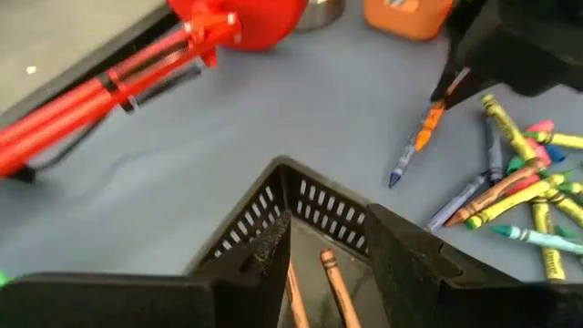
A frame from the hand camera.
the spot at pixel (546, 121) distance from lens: 0.25 m
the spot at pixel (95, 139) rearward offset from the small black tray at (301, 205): 0.06 m
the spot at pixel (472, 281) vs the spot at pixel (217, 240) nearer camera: the spot at pixel (472, 281)
